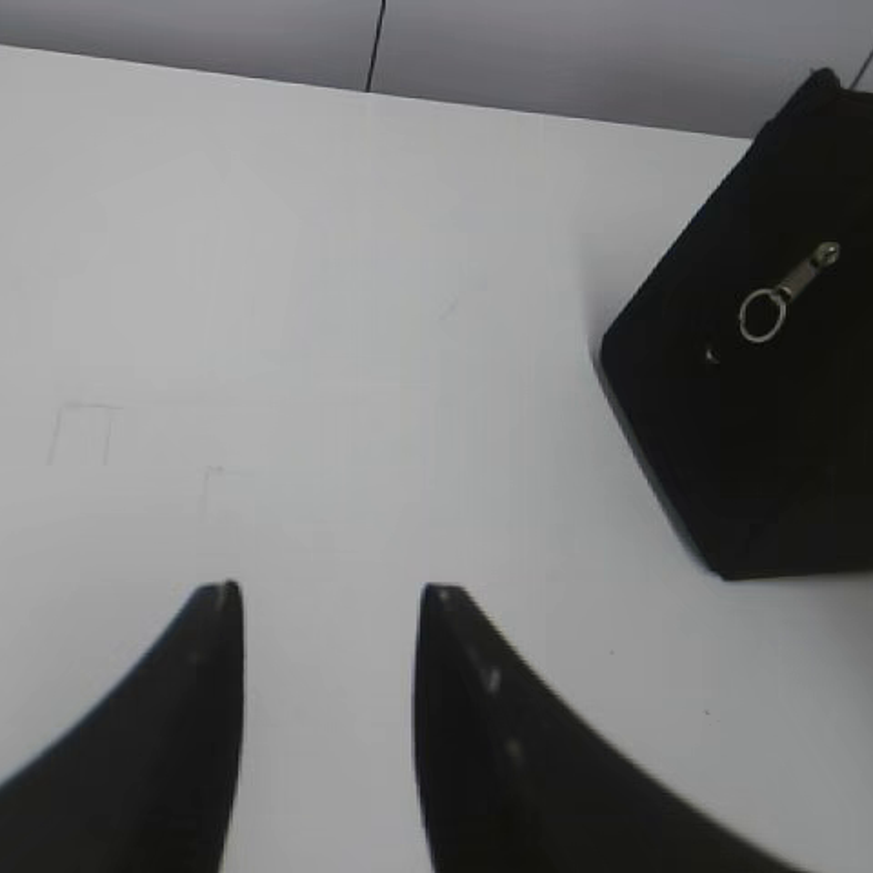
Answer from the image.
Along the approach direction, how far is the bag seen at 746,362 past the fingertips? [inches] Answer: ~10.7 inches.
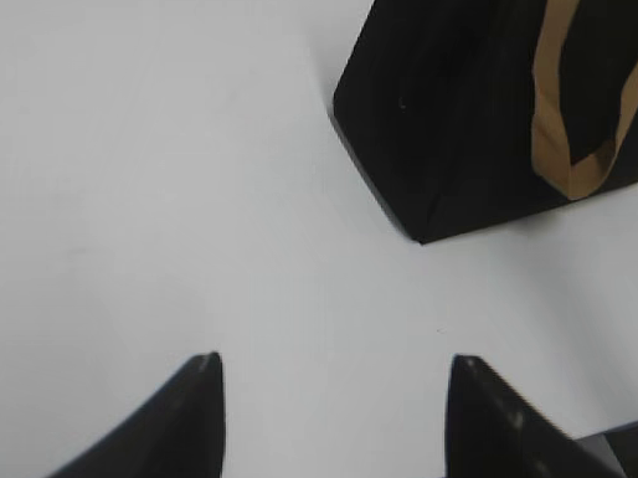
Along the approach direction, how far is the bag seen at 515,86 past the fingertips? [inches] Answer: ~10.8 inches.
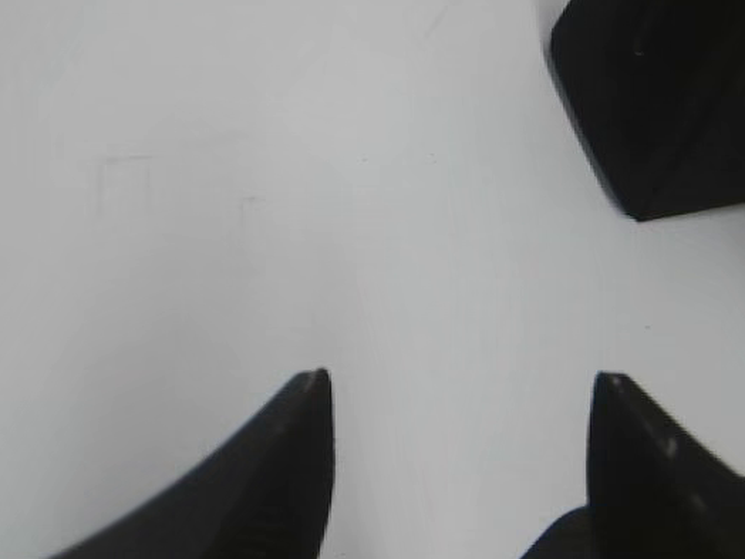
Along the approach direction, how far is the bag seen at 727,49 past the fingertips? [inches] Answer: ~10.1 inches.
